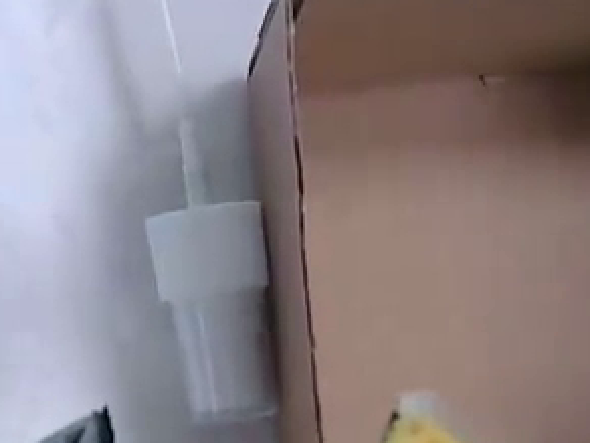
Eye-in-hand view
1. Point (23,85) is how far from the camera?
191 millimetres
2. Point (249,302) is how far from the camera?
181 millimetres
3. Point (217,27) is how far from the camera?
202 millimetres
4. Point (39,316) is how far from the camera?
183 millimetres
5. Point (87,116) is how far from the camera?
193 millimetres
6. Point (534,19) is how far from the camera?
174 millimetres
